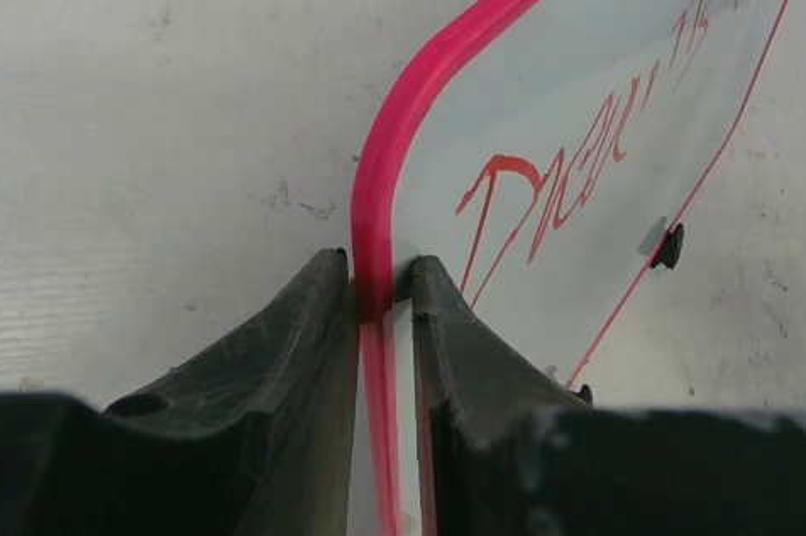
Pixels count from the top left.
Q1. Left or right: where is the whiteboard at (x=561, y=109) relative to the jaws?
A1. right

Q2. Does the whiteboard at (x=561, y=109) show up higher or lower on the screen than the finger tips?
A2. higher

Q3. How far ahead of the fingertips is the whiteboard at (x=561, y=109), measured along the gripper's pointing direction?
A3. 4.7 centimeters

